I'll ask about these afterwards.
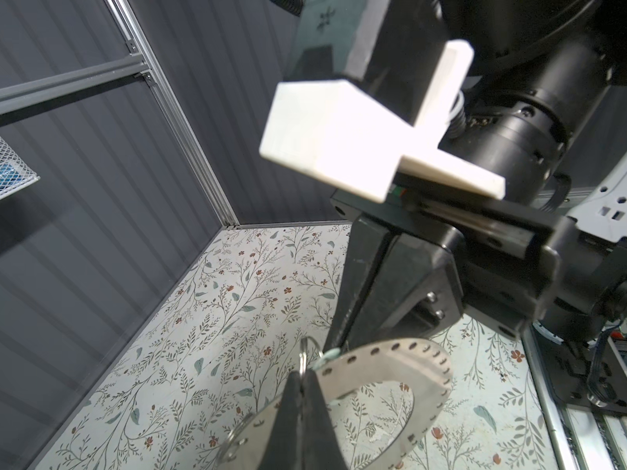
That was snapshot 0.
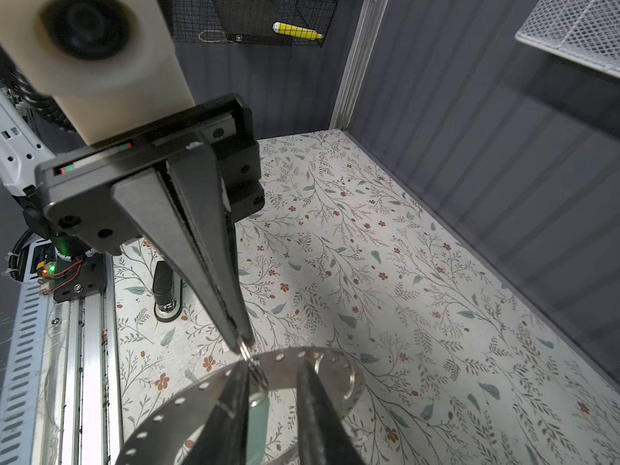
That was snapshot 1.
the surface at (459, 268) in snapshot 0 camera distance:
12.2 cm
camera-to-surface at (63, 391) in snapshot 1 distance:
30.1 cm
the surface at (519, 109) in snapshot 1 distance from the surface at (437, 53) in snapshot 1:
21.6 cm
